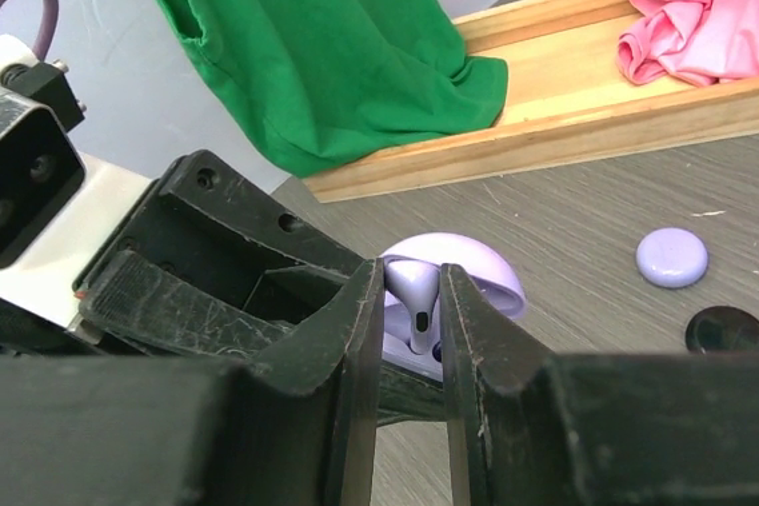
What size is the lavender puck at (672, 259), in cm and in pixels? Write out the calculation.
Real size ≈ 4.7 cm
Edges: (672, 227), (672, 289)
Size in the image = 289 - 227 = 62 px
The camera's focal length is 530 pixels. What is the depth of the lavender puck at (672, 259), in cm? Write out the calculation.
Distance = focal length * real size / size in the image = 530 * 4.7 / 62 = 40.2 cm
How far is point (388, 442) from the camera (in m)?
0.40
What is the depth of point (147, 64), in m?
0.56
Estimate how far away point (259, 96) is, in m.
0.48
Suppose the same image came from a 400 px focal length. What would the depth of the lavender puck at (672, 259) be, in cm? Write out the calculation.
Distance = focal length * real size / size in the image = 400 * 4.7 / 62 = 30.3 cm
